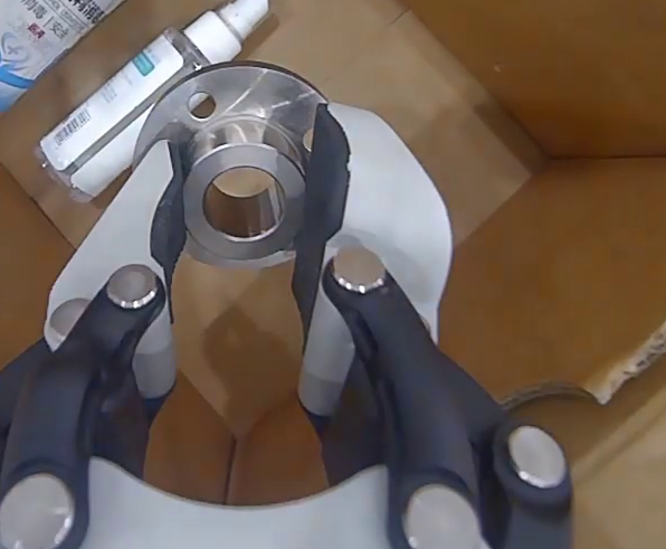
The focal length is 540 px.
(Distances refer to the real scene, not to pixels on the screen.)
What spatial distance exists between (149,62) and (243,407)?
18.1 cm

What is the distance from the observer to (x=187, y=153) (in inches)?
4.67

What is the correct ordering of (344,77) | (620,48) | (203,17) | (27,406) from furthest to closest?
(344,77) → (203,17) → (620,48) → (27,406)

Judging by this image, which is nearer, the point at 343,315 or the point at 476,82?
the point at 343,315

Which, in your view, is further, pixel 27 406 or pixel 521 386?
pixel 521 386

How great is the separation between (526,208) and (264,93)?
0.599ft

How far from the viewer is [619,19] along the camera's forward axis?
0.536ft

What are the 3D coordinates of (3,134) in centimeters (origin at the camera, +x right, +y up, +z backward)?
(-16.8, 6.8, -24.6)

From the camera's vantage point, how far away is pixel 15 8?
194 millimetres

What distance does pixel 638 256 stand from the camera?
17.9 centimetres

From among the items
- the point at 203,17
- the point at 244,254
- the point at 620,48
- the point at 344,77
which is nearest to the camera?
the point at 244,254

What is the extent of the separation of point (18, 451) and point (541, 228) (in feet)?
0.72

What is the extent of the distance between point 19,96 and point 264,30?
127mm

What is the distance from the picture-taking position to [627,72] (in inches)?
7.14

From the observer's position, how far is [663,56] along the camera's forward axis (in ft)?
0.53

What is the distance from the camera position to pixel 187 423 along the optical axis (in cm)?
25.9

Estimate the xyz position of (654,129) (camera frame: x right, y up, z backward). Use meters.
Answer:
(0.114, 0.051, -0.197)

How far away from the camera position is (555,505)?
0.249 ft

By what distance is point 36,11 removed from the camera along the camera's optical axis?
0.20 meters

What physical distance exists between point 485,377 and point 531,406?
24 mm

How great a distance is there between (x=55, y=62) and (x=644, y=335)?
25.7 cm

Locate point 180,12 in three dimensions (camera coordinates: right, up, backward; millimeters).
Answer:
(-78, 132, -249)

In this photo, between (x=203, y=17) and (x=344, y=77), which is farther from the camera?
(x=344, y=77)
